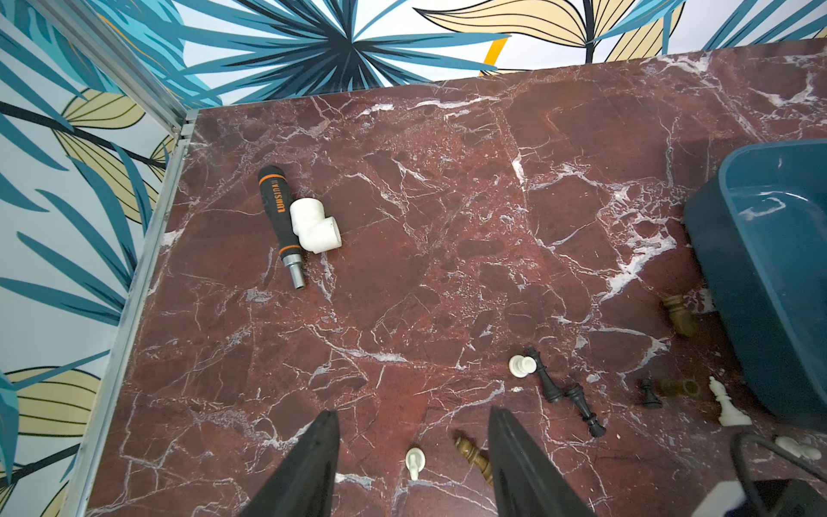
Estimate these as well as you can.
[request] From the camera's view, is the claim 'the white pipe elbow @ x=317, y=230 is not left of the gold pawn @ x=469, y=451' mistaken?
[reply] Yes.
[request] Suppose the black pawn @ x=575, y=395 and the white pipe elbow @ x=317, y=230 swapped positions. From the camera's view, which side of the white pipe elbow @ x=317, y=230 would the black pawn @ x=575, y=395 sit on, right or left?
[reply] Left.
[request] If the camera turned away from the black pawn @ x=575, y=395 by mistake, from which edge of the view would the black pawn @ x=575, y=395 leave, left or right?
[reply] Right.
